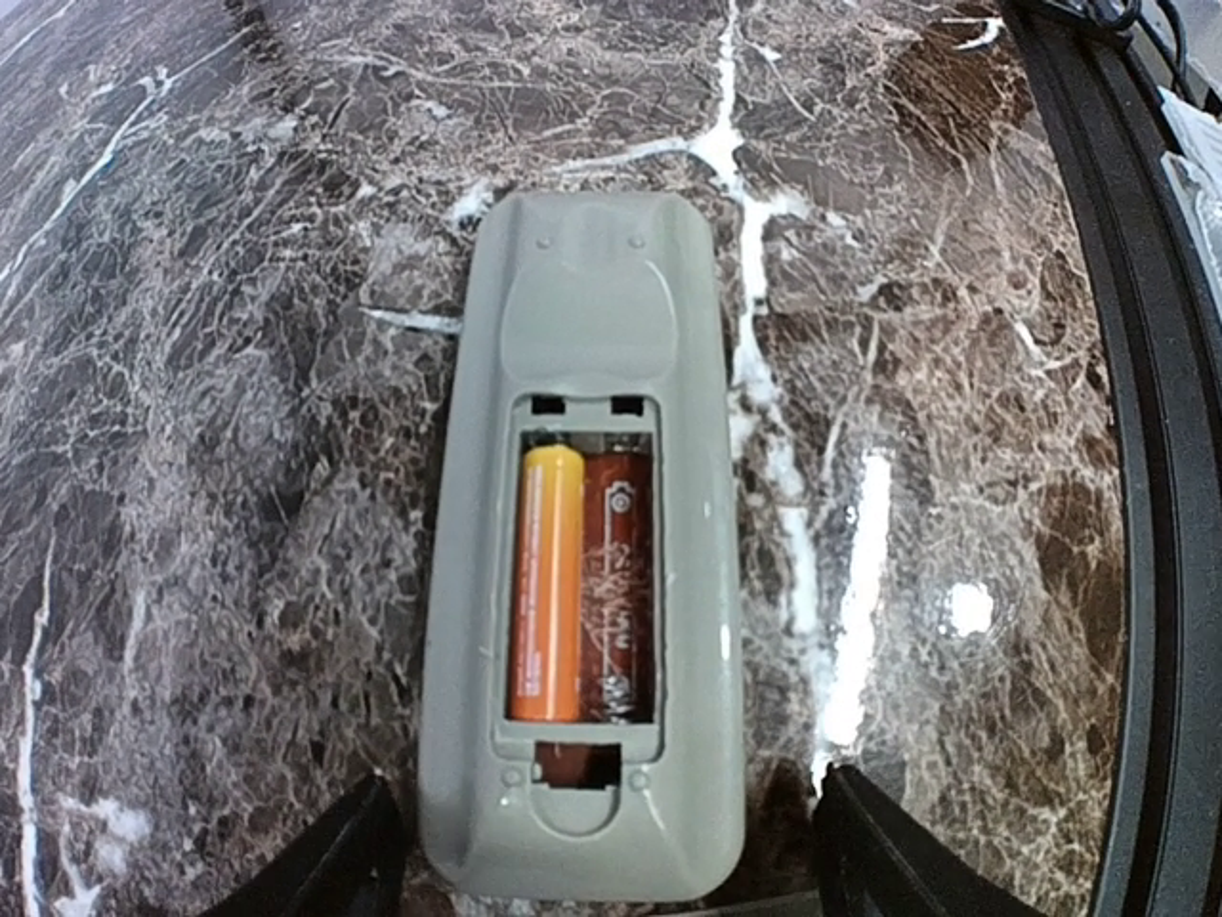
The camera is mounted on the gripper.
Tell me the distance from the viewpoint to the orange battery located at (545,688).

About 0.089 metres.

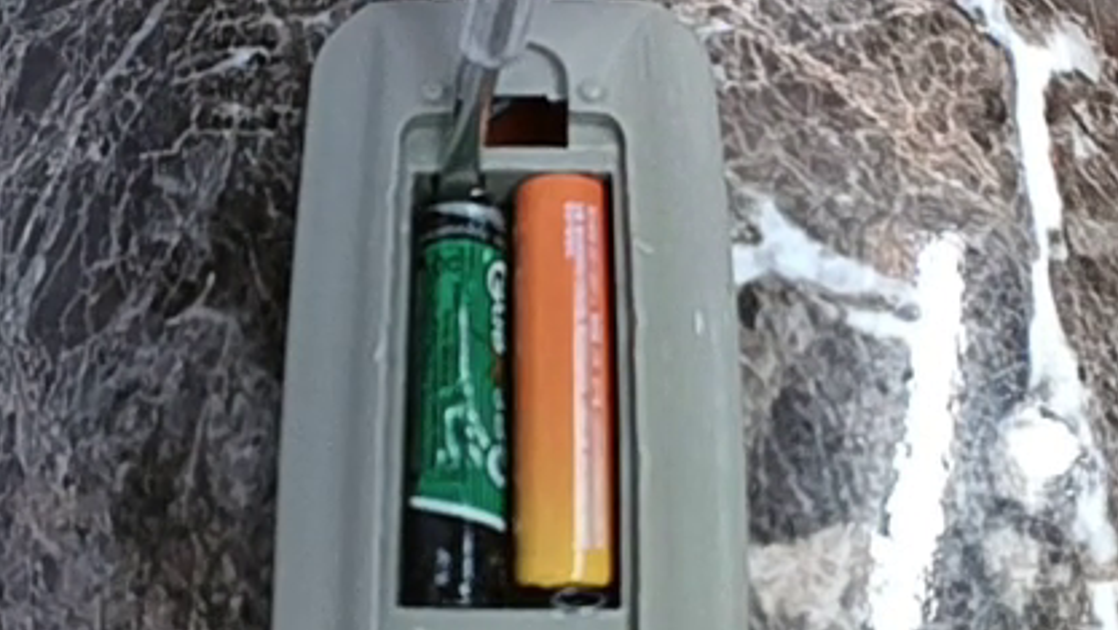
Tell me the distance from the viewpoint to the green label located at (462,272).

About 0.094 metres.

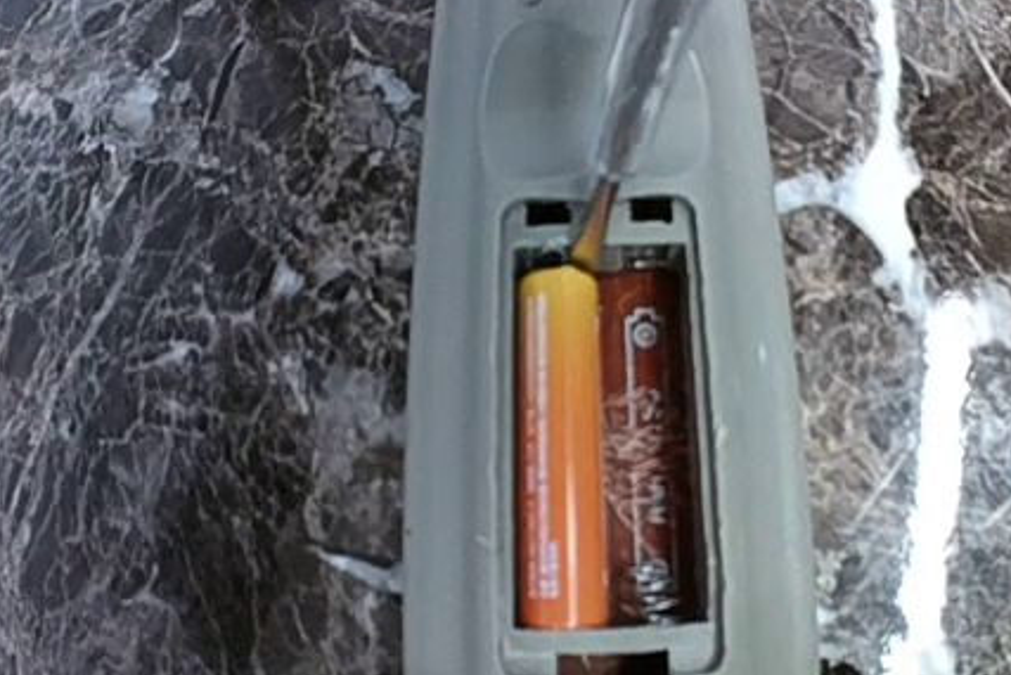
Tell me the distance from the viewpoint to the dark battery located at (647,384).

About 0.097 metres.

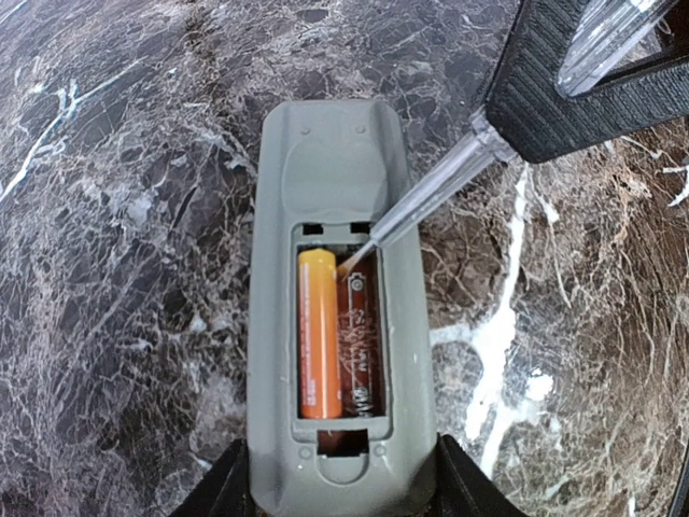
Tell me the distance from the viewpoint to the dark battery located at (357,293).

About 0.098 metres.

